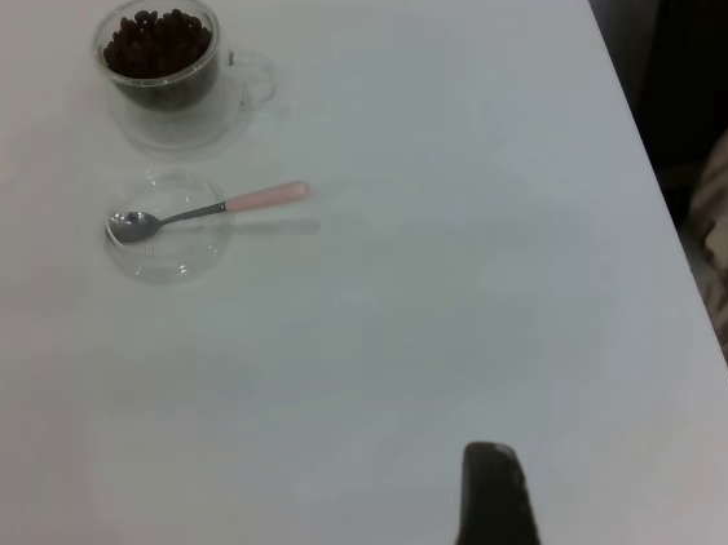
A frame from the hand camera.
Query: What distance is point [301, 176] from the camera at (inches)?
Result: 22.5
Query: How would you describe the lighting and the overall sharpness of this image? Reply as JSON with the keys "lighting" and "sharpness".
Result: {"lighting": "dim and fairly even", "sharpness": "slightly soft"}
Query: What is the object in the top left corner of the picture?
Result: A clear glass cup
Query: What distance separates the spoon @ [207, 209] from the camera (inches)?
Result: 21.9
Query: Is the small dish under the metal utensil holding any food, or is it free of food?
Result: Free of food
